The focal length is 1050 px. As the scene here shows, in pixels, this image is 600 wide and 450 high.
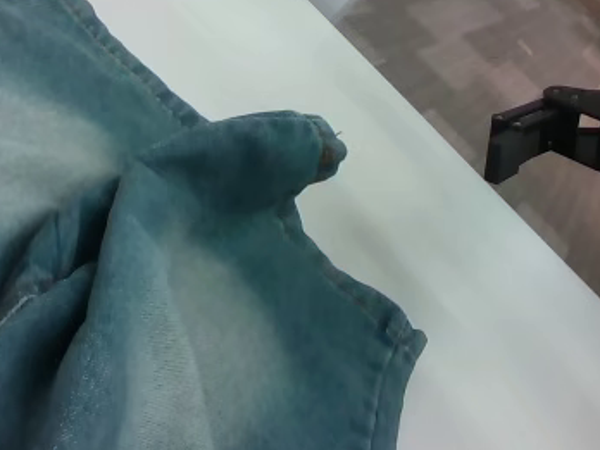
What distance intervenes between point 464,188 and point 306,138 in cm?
35.3

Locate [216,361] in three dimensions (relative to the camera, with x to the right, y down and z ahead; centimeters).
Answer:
(-3.3, 5.4, 41.4)

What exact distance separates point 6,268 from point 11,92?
12.7 cm

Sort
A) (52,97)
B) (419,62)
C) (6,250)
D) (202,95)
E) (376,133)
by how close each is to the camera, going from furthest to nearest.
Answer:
1. (419,62)
2. (376,133)
3. (202,95)
4. (52,97)
5. (6,250)

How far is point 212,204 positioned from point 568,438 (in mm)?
269

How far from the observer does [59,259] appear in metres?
0.359

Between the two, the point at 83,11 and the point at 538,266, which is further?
the point at 538,266

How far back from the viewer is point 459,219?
0.737 meters

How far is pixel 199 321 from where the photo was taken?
1.388 feet

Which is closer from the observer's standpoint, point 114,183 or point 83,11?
point 114,183

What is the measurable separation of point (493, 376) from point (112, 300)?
0.320 meters

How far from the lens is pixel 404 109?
831 millimetres

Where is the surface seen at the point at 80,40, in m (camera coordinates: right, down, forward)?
(-0.112, -0.095, 0.532)

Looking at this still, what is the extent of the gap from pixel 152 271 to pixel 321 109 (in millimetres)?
350

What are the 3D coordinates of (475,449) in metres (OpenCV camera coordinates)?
(0.085, 0.109, 0.520)

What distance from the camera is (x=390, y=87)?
2.782ft

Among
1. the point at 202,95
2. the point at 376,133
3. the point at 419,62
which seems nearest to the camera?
the point at 202,95

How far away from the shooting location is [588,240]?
3404 millimetres

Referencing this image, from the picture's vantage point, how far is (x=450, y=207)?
74.6cm

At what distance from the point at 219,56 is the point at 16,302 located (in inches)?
13.73

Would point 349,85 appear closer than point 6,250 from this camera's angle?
No

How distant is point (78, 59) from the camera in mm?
517

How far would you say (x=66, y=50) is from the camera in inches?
20.28
